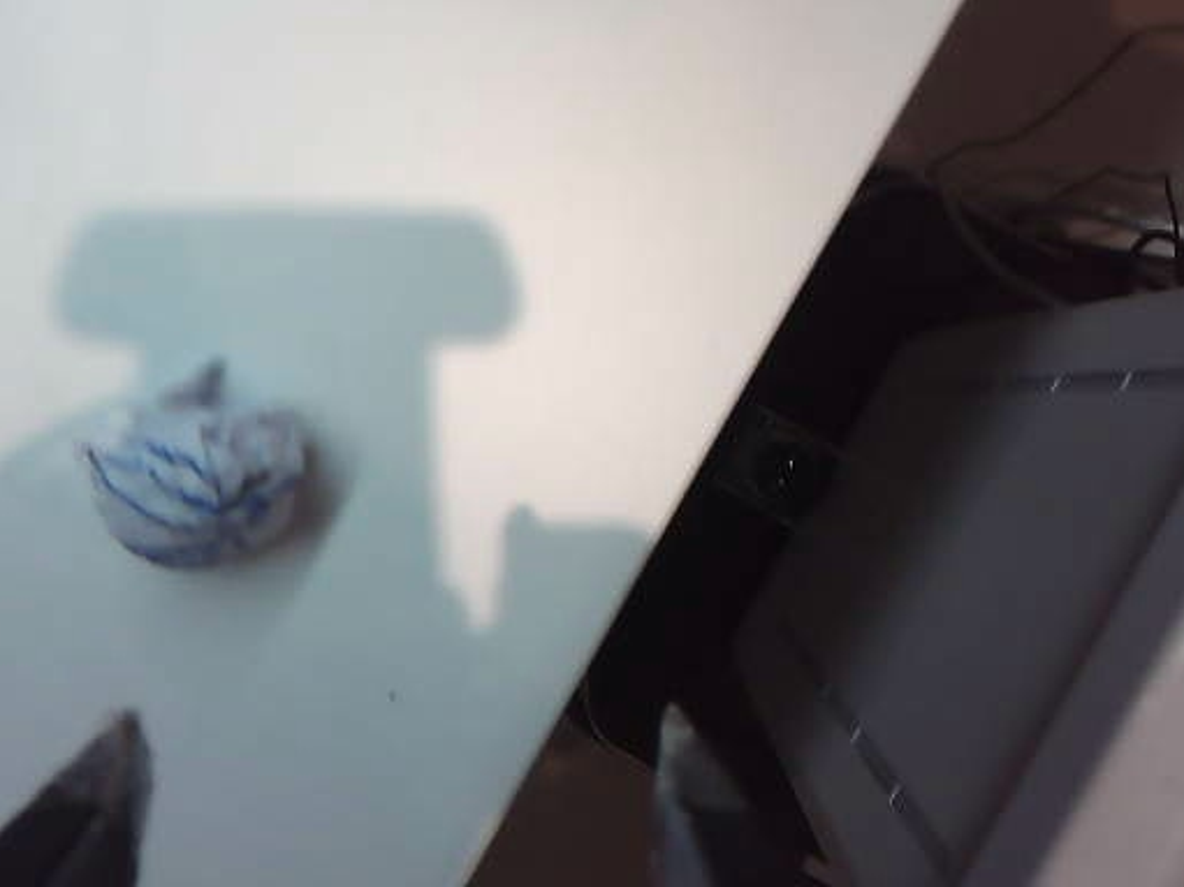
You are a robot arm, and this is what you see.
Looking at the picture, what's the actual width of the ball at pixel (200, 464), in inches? About 1.5 in across.
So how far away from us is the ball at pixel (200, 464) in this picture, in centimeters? 18.6 cm from the camera.
